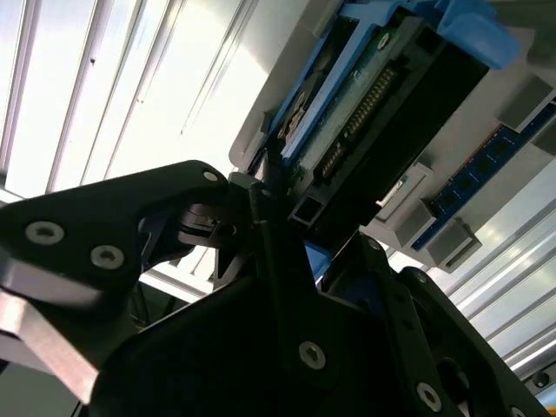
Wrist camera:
What's the spatial distance between the spot at pixel <330, 367> and the spot at pixel <239, 193> in centimeters? 6.6cm
What's the spatial distance between the spot at pixel <110, 172> and the spot at pixel <198, 241> in centimeters? 21.4cm
What's the spatial distance between the spot at pixel <355, 108> and the spot at pixel <347, 347> in centimeters? 6.7cm
Could you estimate how far the spot at pixel <330, 367> is from the camera in centimeters? 6.4cm
Give the depth of the spot at pixel <321, 402> relative to the camera. Measure in centimeters. 6.0cm
the spot at pixel <239, 193> or the spot at pixel <347, 347> nearer to camera the spot at pixel <347, 347>
